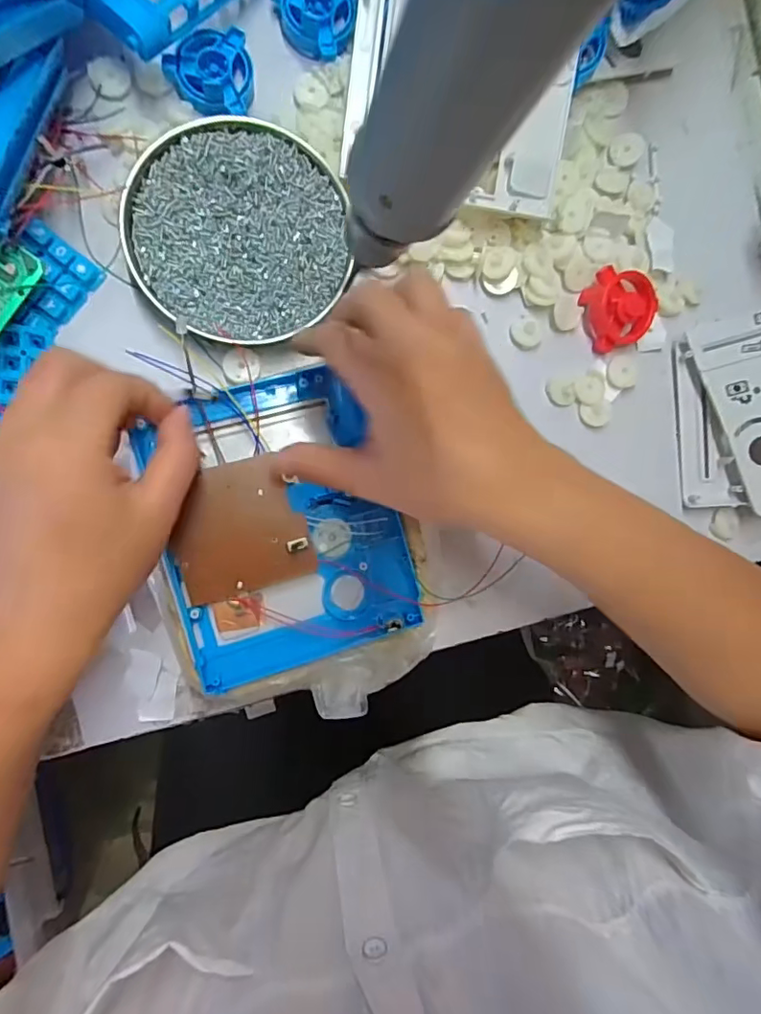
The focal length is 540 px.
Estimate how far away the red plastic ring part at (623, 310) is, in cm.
38.0
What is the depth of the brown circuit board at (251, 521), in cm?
31.0
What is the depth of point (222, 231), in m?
0.330
